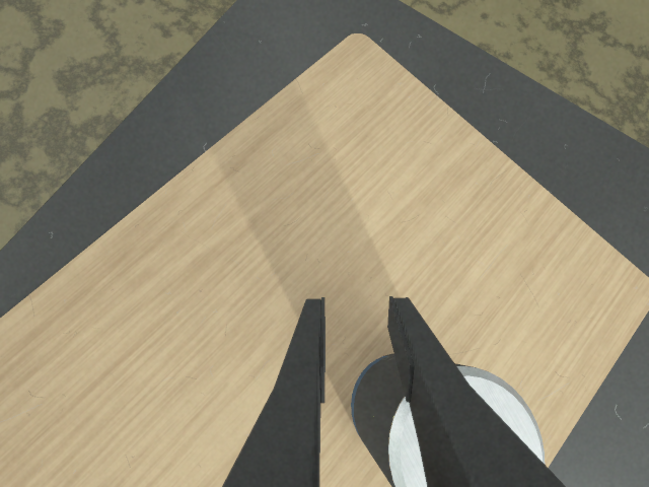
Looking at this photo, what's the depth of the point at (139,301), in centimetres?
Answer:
The distance from the camera to the point at (139,301) is 26.3 centimetres.
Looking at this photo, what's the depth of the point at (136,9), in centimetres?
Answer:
The distance from the camera to the point at (136,9) is 112.0 centimetres.
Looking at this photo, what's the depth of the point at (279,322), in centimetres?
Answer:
The distance from the camera to the point at (279,322) is 26.9 centimetres.
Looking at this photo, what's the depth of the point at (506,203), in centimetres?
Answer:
The distance from the camera to the point at (506,203) is 31.2 centimetres.
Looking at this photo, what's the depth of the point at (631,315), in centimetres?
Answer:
The distance from the camera to the point at (631,315) is 29.8 centimetres.
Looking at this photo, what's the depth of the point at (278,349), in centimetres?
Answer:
The distance from the camera to the point at (278,349) is 26.4 centimetres.
